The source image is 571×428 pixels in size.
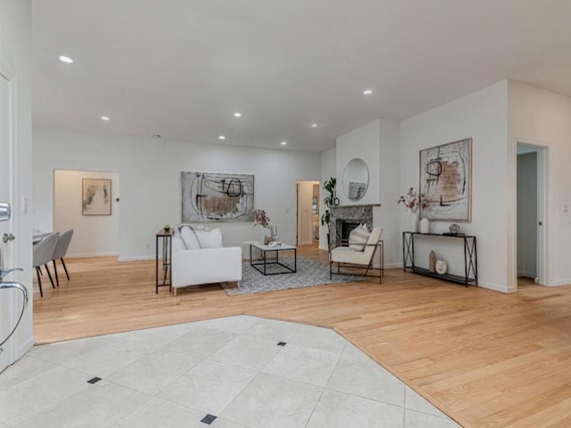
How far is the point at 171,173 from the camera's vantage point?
6.70 m

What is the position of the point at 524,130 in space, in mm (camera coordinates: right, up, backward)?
(3151, 1098, -3813)

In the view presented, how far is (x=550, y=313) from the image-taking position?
9.71 ft

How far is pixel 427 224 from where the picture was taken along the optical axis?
469 cm

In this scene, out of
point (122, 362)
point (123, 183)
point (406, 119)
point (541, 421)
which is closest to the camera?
point (541, 421)

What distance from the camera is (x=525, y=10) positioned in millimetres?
2415

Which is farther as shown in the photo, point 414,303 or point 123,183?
point 123,183

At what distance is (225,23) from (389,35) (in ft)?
5.03

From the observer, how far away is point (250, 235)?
7269 millimetres

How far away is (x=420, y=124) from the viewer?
5002 millimetres

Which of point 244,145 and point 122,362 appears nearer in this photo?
point 122,362

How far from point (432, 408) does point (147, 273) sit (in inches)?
187

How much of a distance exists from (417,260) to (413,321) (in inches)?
102

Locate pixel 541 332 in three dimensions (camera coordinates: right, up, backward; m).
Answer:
(2.22, -1.03, -2.51)

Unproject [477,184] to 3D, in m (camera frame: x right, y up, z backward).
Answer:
(2.69, 0.41, -4.07)

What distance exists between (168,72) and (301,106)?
1.99 metres

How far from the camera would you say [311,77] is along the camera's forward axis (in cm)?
362

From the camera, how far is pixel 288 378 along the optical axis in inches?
72.9

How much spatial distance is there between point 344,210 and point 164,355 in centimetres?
474

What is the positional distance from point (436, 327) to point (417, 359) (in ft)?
2.30

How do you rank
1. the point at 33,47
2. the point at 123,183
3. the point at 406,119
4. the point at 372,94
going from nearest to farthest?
the point at 33,47 < the point at 372,94 < the point at 406,119 < the point at 123,183

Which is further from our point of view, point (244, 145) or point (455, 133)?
point (244, 145)

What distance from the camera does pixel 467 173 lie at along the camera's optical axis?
4.18 metres
